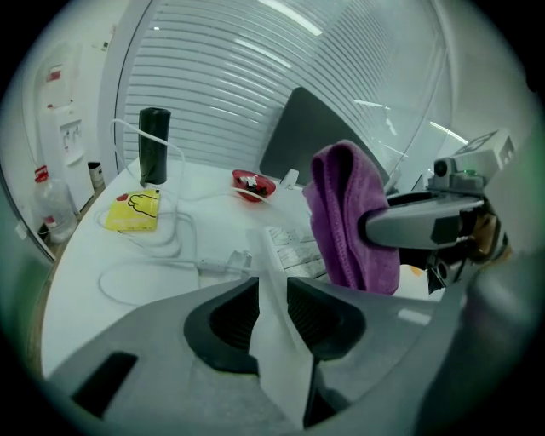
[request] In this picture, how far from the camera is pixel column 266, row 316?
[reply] 11.0 cm
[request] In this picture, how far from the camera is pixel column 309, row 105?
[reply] 24.2 cm
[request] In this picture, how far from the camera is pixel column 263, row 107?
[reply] 26.5 cm
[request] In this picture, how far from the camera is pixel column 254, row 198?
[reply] 24.9 cm
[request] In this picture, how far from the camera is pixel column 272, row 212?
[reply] 25.7 cm
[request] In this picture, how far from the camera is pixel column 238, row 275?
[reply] 13.2 cm
